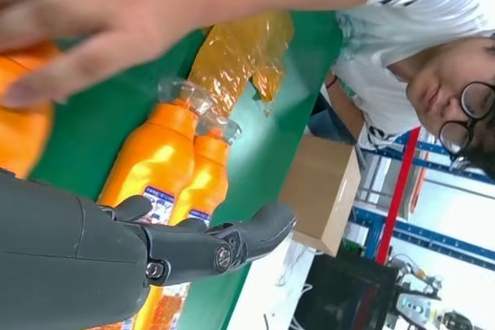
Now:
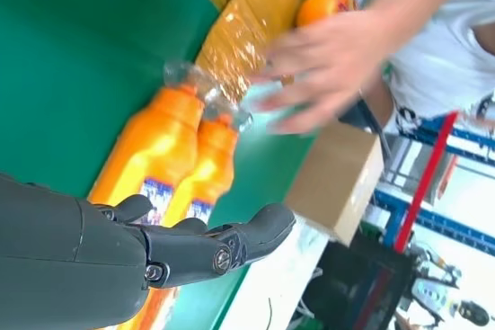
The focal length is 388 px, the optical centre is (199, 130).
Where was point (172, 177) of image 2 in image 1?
[172, 186]
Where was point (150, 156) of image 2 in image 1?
[150, 165]
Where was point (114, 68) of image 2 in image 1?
[115, 88]
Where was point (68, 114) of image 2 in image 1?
[75, 132]
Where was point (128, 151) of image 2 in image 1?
[130, 162]
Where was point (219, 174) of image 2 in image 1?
[215, 184]
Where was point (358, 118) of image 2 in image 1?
[333, 132]
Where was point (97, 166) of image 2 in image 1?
[101, 182]
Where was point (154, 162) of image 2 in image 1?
[155, 171]
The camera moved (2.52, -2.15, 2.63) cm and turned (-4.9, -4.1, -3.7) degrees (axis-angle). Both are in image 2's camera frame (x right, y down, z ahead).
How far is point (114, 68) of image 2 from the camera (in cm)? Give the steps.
Match in image 1: (115, 88)
Lens distortion: small
Without the rotation = (115, 88) rotated by (4.9, 4.1, 3.7) degrees = (147, 50)
Parallax in x = 147 − 114 = 33 px
Pixels from centre = 147 − 199 = -52 px
Depth = (focal length × move right − pixels from centre × move ahead) / parallax = (388 × 2.52 − (-52) × 2.63) / 33 = (977.76 − (-136.76)) / 33 = 1114.52 / 33 = 33.8 cm
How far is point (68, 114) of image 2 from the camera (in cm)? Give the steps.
Match in image 1: (75, 132)
Lens distortion: small
Without the rotation = (75, 132) rotated by (4.9, 4.1, 3.7) degrees = (106, 92)
Parallax in x = 106 − 68 = 38 px
Pixels from centre = 106 − 199 = -93 px
Depth = (focal length × move right − pixels from centre × move ahead) / parallax = (388 × 2.52 − (-93) × 2.63) / 38 = (977.76 − (-244.59)) / 38 = 1222.35 / 38 = 32.2 cm
